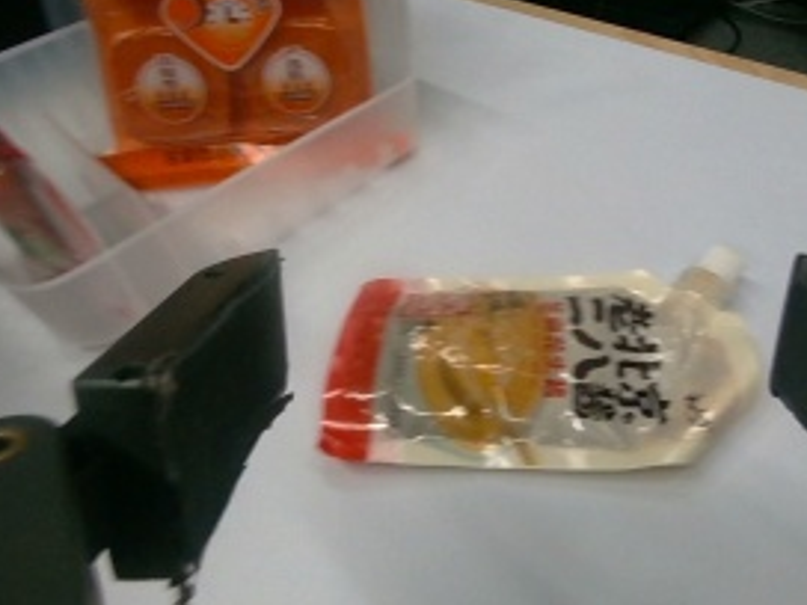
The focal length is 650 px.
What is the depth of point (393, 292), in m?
0.285
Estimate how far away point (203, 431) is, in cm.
7.0
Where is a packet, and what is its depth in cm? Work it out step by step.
Pixel: (582, 372)
Opposite edges: (325, 391), (754, 350)
Apparent size = √((754 − 325)² + (391 − 350)²) = 431 px
Real size ≈ 16.0 cm
Depth = focal length × real size ÷ apparent size = 650 × 16.0 ÷ 431 = 24.1 cm
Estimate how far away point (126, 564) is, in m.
0.068
